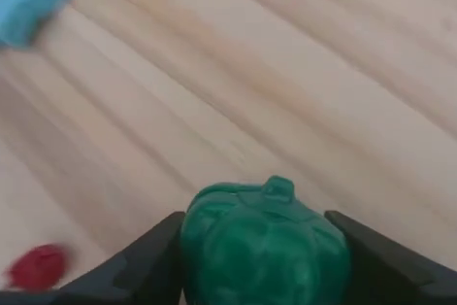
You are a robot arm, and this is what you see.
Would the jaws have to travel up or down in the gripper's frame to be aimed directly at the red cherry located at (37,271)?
down
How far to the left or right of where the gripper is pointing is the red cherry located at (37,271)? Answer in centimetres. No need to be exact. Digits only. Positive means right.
-10
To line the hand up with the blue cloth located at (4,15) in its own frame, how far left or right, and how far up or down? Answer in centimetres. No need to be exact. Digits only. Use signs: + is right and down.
-13, -7
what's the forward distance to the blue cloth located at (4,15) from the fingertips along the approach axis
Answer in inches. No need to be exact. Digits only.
4
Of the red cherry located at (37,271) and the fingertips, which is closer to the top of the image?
the fingertips
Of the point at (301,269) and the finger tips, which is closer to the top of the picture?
the finger tips
